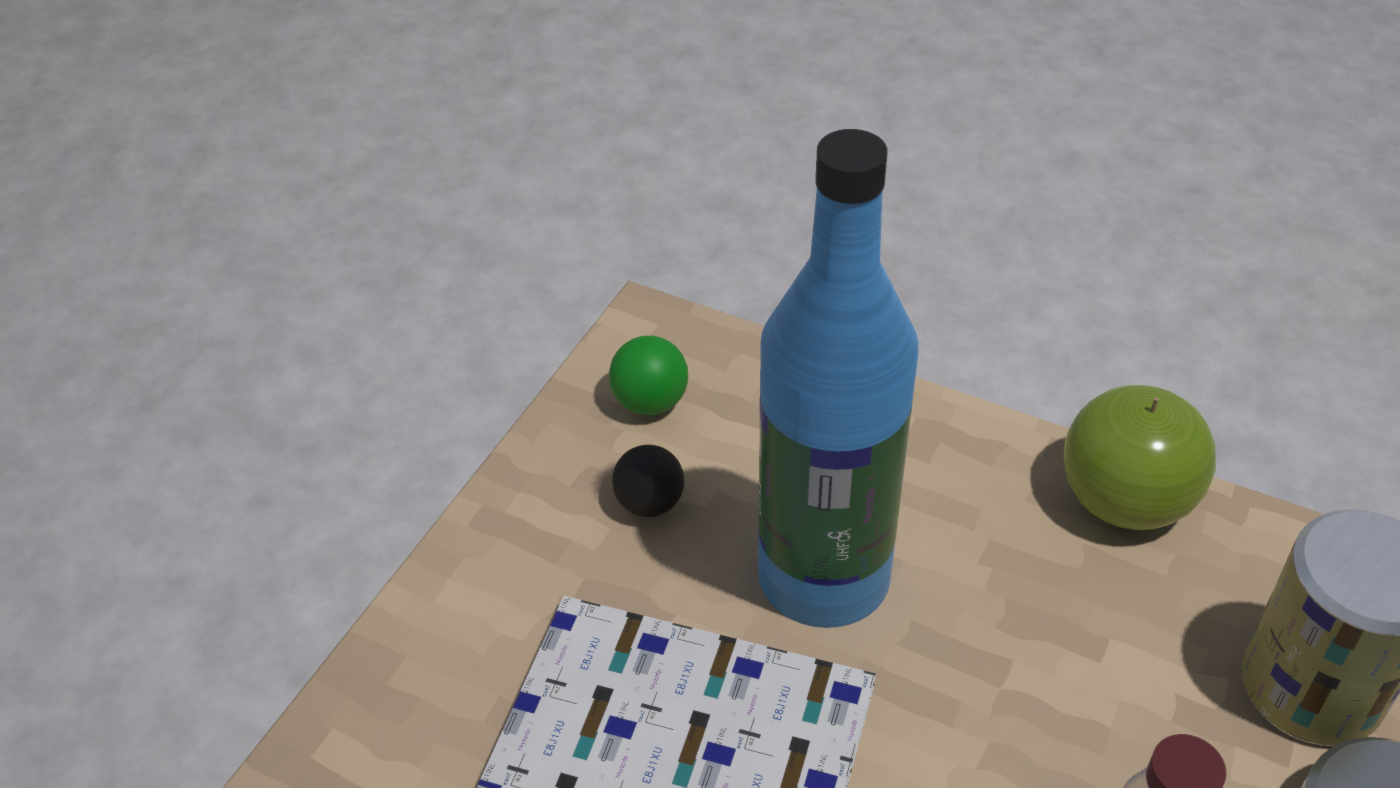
### Is the gap between the camera and the can at pixel (1331, 631) smaller than 100 cm?
[a] Yes
[b] No
a

### what is distance of the bottle at pixel (835, 404) to the camera
[a] 168.5 cm
[b] 265.7 cm
[c] 67.7 cm
[d] 106.8 cm
c

### Tell me the distance from the viewpoint to the ball at pixel (648, 375).
[a] 135.9 cm
[b] 208.0 cm
[c] 88.8 cm
c

### Report the depth value at the point at (472, 279).
[a] 369.8 cm
[b] 623.0 cm
[c] 219.5 cm
[d] 1049.5 cm
c

### How far does the camera sit from the point at (752, 653)?
[a] 50.4 cm
[b] 191.5 cm
[c] 78.6 cm
[d] 122.7 cm
c

### Out of the point at (1386, 570) and the point at (1110, 18), which is closer in?
[a] the point at (1110, 18)
[b] the point at (1386, 570)
b

### From where the camera is, is the point at (1174, 410) the more distant one compared to the point at (931, 70)?
[a] Yes
[b] No
b

### How far does the point at (1131, 33) lie from the point of view of this shot?
[a] 260.5 cm
[b] 372.5 cm
a

